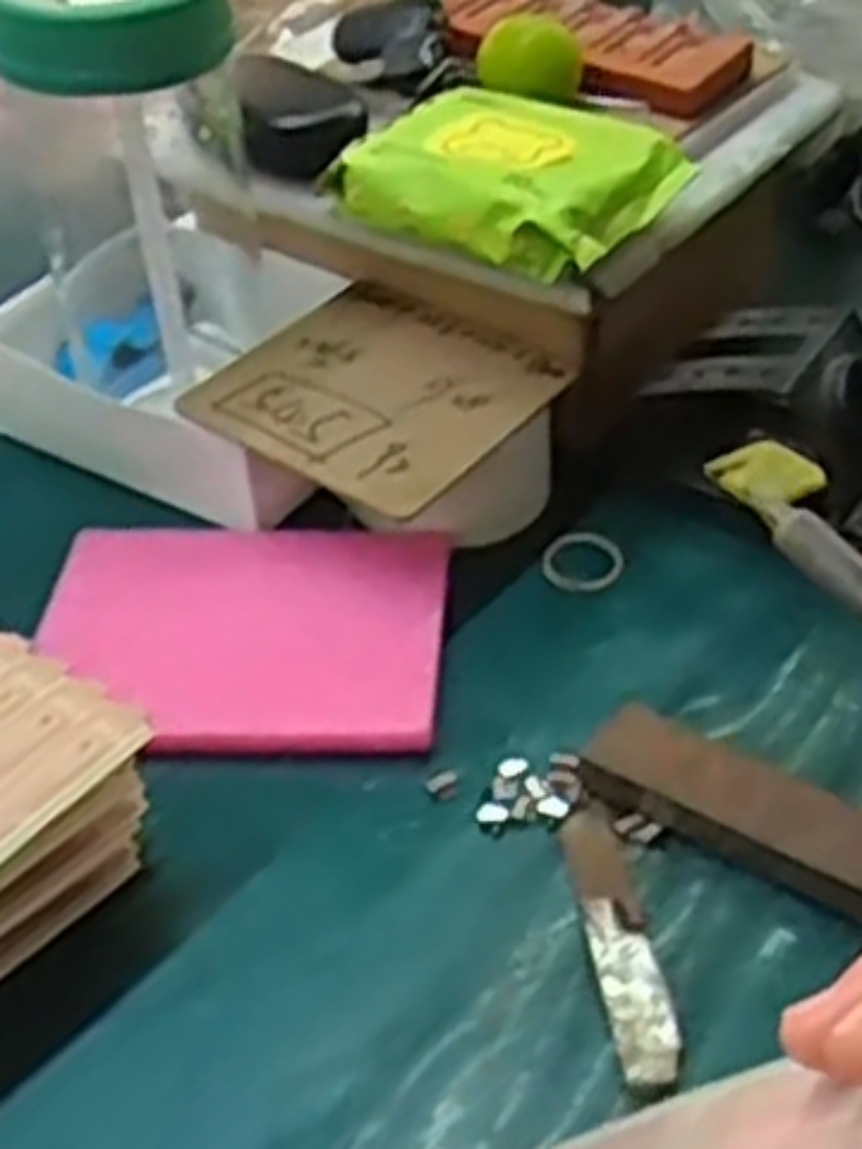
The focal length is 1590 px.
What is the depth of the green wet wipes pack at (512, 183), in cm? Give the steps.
Edge pixels: (348, 147), (657, 217)
Physical size: about 12.6 cm
Apparent size = sqrt((657 - 348)^2 + (217 - 147)^2) = 317 px
Distance from the camera = focal length * physical size / apparent size = 1590 * 12.6 / 317 = 63.2 cm
